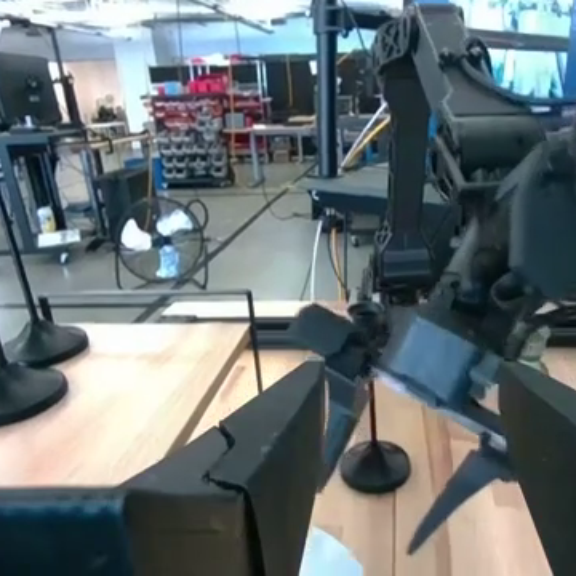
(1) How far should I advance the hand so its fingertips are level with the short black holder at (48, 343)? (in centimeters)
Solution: 28 cm
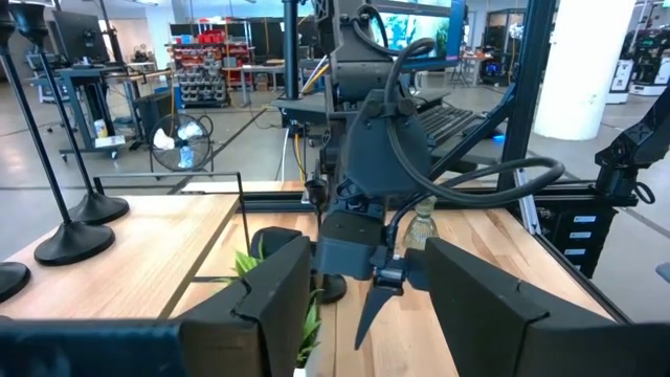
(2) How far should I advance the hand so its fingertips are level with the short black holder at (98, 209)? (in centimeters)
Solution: 27 cm
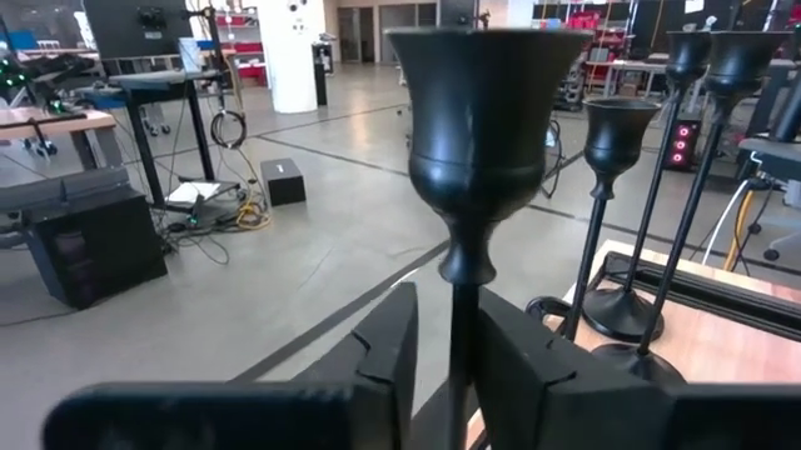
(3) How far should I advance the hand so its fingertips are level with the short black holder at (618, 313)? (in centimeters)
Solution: 20 cm
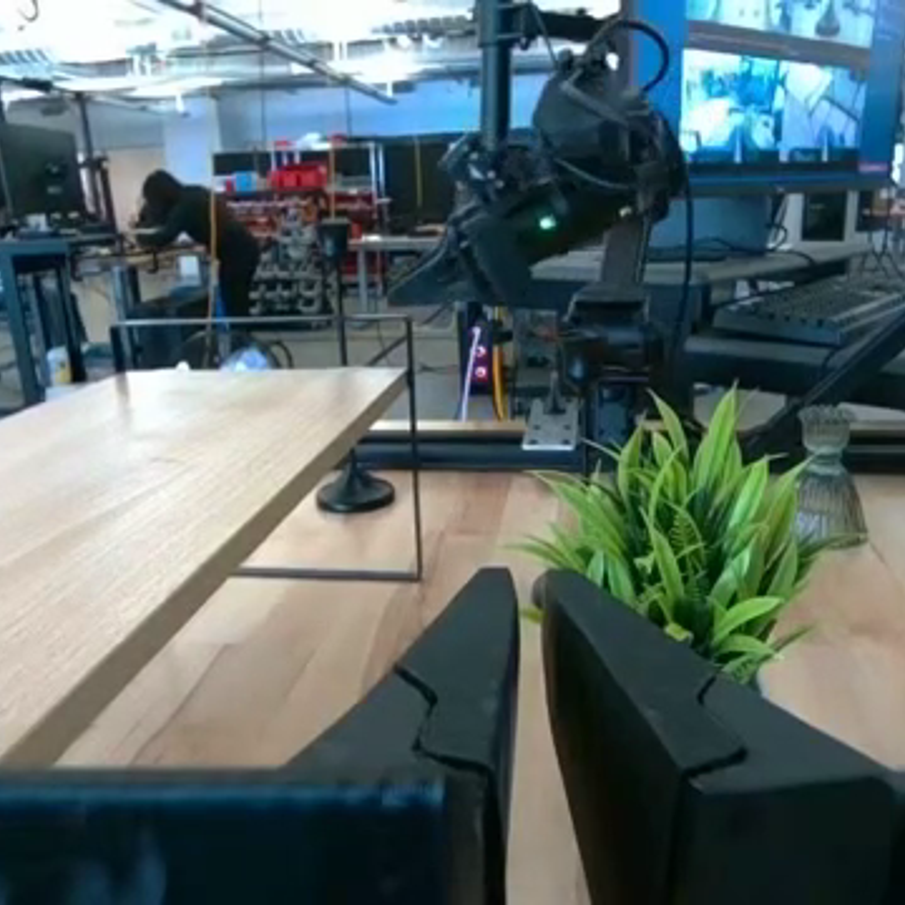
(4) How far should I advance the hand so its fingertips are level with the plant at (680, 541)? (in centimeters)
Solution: 17 cm
